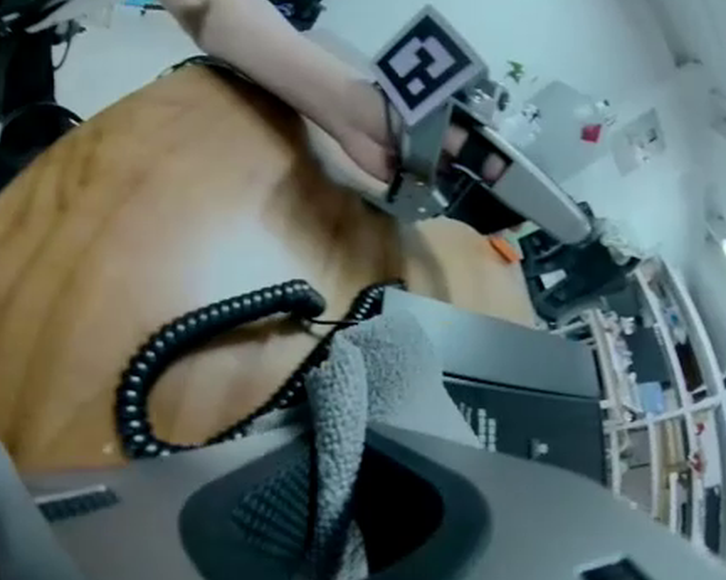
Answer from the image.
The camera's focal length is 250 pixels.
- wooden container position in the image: Not found
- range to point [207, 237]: 4.7 inches
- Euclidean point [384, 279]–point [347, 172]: 4.5 inches
